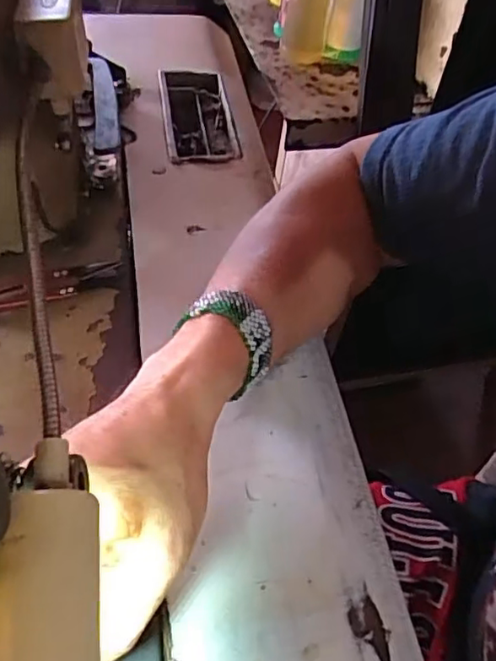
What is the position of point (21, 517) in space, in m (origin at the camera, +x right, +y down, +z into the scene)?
(-0.059, 0.049, 0.153)

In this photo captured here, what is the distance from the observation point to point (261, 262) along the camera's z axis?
1.087ft

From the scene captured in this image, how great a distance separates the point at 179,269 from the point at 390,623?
0.813ft

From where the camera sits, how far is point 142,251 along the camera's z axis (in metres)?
0.409

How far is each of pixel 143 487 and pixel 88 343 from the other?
155mm

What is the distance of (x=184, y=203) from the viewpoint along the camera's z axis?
45.0 cm

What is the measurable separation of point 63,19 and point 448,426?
4.174 feet

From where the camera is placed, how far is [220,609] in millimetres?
283

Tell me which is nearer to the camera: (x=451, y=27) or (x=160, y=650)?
(x=160, y=650)

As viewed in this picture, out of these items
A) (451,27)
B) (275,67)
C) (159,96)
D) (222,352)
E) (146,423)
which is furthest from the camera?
(275,67)

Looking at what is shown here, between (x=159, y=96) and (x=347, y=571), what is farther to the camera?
(x=159, y=96)

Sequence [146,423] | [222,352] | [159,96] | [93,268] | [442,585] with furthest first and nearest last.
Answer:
[159,96]
[442,585]
[93,268]
[222,352]
[146,423]

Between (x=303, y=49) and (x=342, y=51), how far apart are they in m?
0.047

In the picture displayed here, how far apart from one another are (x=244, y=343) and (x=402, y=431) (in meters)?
1.118

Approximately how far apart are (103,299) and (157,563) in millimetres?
199

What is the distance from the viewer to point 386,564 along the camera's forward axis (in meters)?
0.320

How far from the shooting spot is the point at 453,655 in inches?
17.33

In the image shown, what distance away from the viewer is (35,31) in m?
0.272

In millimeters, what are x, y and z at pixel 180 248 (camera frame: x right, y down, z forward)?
(-49, -59, 422)

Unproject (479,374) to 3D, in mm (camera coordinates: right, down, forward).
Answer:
(516, 97, 1344)

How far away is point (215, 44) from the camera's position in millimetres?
625

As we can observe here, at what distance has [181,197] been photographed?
45.6cm
